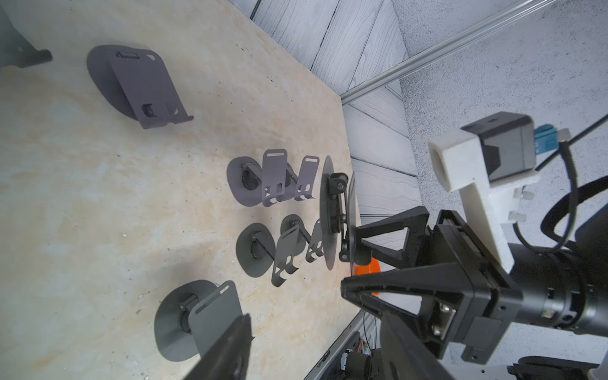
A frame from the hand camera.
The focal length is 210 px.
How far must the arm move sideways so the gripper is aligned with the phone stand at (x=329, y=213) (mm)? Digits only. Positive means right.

15

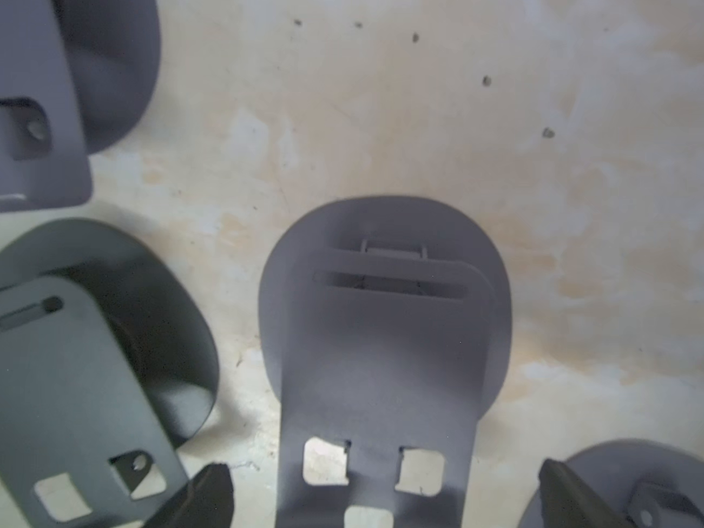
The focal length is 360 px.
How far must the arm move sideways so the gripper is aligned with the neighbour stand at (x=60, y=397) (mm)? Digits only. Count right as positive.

-98

